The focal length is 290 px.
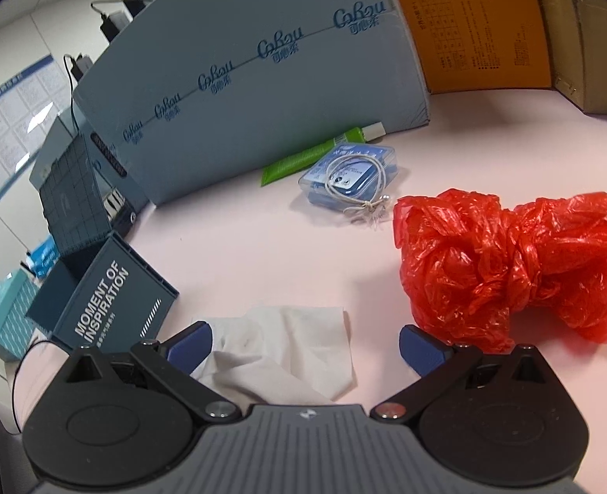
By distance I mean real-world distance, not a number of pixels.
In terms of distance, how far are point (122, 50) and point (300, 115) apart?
259 mm

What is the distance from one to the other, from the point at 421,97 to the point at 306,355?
274mm

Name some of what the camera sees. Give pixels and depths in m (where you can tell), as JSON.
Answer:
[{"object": "green tube", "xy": [313, 156]}, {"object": "grey-blue carton", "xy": [263, 93], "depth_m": 0.289}, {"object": "orange box", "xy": [477, 43], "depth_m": 0.253}, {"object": "blue clear case", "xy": [350, 177]}, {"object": "crumpled red plastic bag", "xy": [508, 265], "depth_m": 0.100}]

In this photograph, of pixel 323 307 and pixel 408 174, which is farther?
pixel 408 174

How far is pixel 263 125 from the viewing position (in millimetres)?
320

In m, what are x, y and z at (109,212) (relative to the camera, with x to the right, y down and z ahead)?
(-0.324, -0.060, 0.406)

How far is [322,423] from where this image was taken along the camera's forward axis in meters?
0.05

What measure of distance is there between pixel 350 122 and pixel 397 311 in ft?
0.73

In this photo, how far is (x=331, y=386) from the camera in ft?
0.47

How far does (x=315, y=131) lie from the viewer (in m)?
0.32

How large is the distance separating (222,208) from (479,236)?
29.6 centimetres

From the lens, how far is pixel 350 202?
0.22m

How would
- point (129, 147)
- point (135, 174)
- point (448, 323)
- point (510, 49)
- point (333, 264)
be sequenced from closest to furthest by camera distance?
point (448, 323) < point (333, 264) < point (510, 49) < point (129, 147) < point (135, 174)

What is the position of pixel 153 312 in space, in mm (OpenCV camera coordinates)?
(-138, 59, 237)

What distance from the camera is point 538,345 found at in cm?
10.5

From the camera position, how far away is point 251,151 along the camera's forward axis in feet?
1.16

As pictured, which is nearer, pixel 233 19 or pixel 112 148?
pixel 233 19

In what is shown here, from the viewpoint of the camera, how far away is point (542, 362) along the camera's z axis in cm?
6.1
